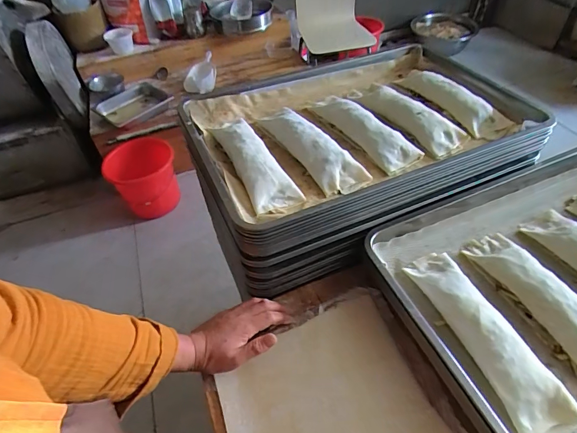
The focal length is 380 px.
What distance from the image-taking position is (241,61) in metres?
2.00

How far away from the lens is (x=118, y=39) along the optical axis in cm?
198.8

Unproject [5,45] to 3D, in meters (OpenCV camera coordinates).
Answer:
(-1.334, -0.805, 1.807)

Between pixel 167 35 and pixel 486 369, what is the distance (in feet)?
6.69

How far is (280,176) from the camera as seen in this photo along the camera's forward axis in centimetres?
62.6

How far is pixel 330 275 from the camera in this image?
2.125ft

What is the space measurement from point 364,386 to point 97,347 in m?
0.34

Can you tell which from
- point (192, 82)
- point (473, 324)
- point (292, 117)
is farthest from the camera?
point (192, 82)

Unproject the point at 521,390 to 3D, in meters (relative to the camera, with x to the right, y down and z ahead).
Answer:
(0.272, 0.204, 0.449)

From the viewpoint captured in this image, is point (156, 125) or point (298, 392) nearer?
point (298, 392)

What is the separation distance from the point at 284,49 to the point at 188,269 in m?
1.15

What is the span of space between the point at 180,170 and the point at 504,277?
1.67 m

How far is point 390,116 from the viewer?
2.403ft

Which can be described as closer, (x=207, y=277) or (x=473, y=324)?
(x=473, y=324)

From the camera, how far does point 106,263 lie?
1801mm

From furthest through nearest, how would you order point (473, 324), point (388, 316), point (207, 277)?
point (207, 277) → point (388, 316) → point (473, 324)

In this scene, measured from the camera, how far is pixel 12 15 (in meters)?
1.93

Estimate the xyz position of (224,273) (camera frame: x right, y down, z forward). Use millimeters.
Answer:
(-284, 256, 1713)

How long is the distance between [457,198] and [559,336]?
0.804 ft

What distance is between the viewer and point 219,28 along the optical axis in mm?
1918

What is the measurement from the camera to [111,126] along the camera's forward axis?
6.038ft

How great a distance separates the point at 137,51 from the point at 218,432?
2.03 meters

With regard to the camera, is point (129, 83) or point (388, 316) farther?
point (129, 83)
